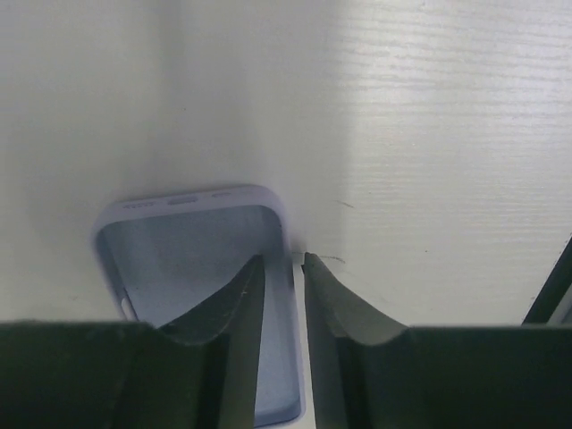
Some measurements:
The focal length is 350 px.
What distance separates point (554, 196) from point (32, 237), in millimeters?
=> 216 mm
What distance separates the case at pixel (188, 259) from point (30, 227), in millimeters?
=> 62 mm
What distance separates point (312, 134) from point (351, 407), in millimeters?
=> 92 mm
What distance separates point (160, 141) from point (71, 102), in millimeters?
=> 30 mm
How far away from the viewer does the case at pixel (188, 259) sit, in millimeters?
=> 143 mm
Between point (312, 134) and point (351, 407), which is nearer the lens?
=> point (351, 407)
